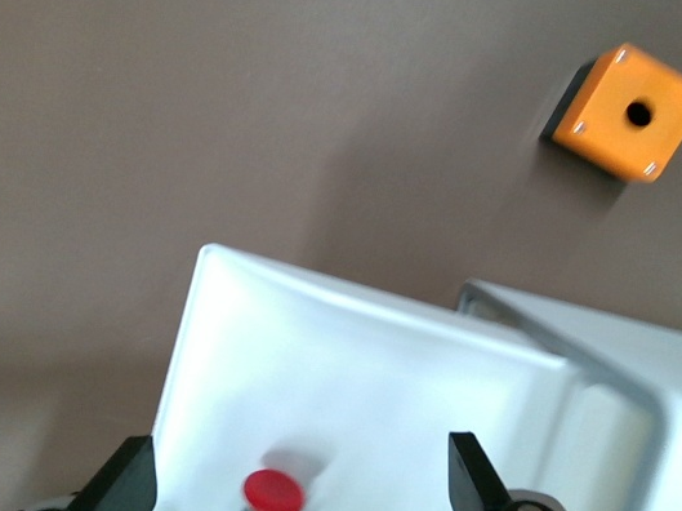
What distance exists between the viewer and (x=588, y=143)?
376 millimetres

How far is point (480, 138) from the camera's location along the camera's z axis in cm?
43.5

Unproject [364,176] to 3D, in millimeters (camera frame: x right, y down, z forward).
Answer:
(20, -69, 440)

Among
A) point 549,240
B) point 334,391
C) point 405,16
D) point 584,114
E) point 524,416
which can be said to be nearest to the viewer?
point 524,416

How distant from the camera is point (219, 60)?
1.394 feet

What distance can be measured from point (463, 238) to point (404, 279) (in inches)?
2.53

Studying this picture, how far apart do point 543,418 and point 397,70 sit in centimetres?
30.0

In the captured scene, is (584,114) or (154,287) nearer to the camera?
(584,114)

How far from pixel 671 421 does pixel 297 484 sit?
22.6 cm

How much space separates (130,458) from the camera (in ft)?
0.433

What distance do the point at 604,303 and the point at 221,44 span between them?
41.0cm

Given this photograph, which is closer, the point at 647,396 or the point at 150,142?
the point at 647,396

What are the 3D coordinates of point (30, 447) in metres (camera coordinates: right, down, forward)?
(-0.301, 0.186, 0.473)

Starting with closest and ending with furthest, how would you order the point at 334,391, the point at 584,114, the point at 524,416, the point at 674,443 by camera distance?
the point at 674,443 < the point at 524,416 < the point at 334,391 < the point at 584,114

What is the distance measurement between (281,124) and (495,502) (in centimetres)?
37.3

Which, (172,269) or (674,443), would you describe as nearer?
(674,443)

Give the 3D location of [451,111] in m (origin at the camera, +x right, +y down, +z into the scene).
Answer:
(0.096, -0.124, 0.432)

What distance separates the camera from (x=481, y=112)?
432mm

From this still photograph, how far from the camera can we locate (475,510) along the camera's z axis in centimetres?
12.0

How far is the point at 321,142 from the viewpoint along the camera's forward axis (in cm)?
43.5

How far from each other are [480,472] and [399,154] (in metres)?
0.345

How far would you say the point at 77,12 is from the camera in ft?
1.372

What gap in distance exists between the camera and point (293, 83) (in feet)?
1.405
